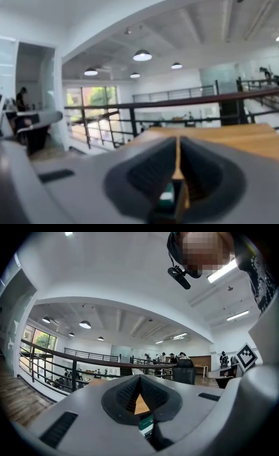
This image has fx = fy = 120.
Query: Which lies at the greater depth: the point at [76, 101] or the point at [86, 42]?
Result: the point at [76, 101]
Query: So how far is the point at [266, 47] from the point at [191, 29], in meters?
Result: 4.27 m
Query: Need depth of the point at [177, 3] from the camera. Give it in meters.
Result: 0.93 m
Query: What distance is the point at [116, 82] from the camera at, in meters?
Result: 6.99 m
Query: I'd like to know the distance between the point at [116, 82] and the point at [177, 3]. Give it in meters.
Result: 6.33 m
